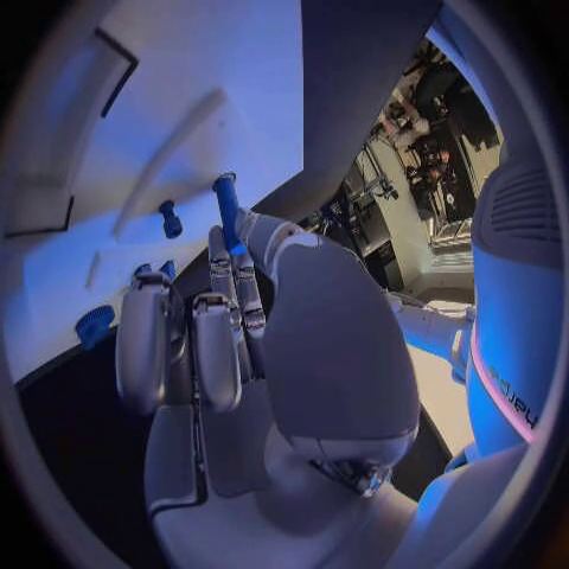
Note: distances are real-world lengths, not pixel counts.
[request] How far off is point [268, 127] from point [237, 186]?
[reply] 60 mm
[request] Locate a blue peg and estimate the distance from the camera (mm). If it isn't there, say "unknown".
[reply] [227, 205], 114 mm
